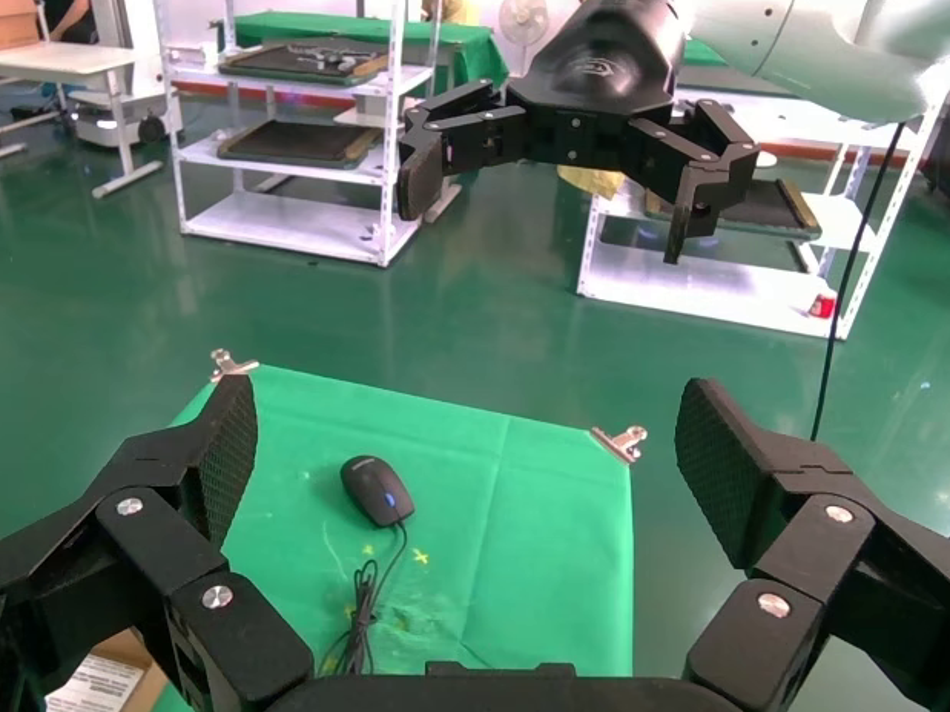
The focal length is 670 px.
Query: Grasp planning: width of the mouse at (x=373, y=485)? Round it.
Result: approximately 6 cm
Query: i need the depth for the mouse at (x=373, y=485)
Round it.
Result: approximately 78 cm
